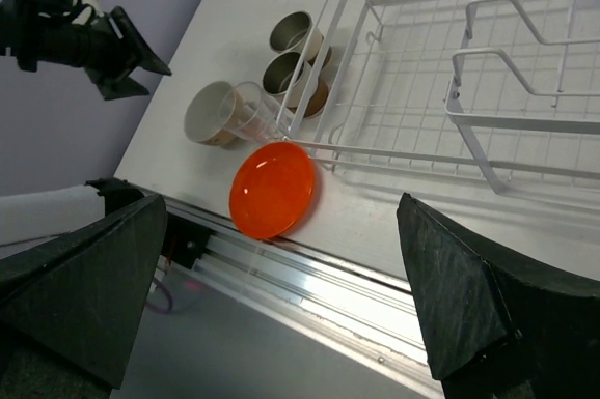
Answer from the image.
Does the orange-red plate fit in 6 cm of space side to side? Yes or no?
No.
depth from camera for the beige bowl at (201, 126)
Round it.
Around 73 cm.
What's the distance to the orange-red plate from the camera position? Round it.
Its depth is about 62 cm.
